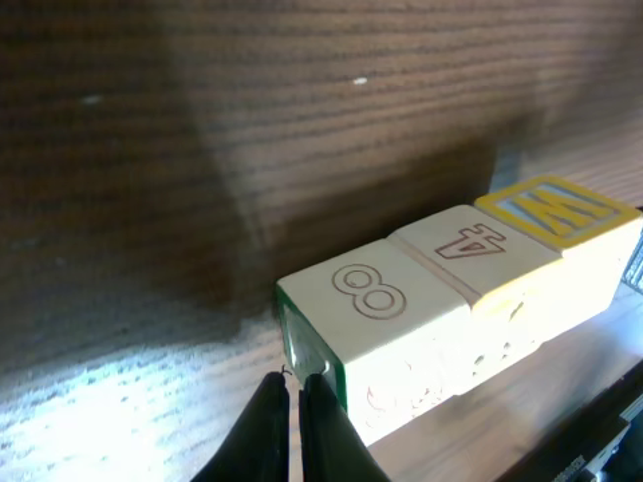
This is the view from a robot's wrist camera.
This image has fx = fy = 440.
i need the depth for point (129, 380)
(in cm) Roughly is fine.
roughly 9 centimetres
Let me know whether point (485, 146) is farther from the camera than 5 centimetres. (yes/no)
yes
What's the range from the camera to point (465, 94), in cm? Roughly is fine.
roughly 11 centimetres
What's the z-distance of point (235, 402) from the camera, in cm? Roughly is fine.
roughly 11 centimetres
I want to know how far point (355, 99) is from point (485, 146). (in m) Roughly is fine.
roughly 0.05 metres
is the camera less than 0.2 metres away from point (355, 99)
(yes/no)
yes
